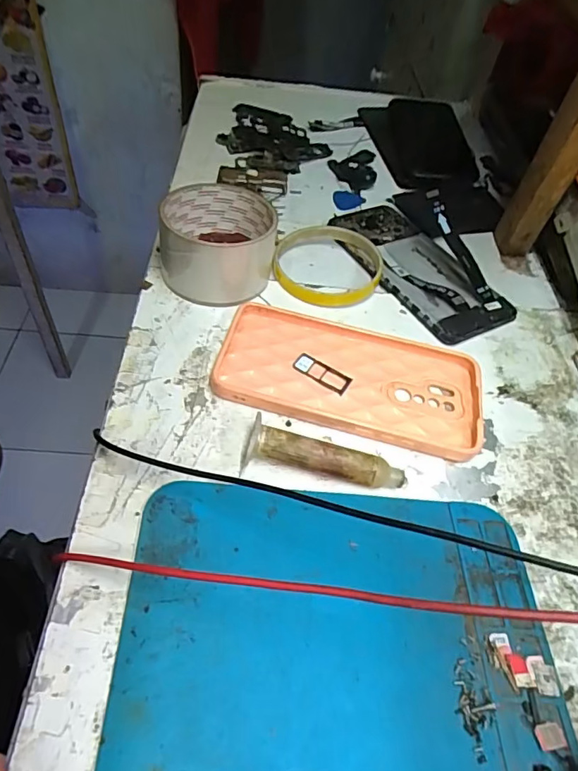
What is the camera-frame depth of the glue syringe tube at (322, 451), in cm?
27.2
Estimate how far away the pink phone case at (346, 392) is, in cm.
32.0
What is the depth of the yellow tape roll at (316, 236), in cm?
38.3
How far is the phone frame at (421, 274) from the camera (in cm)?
39.5
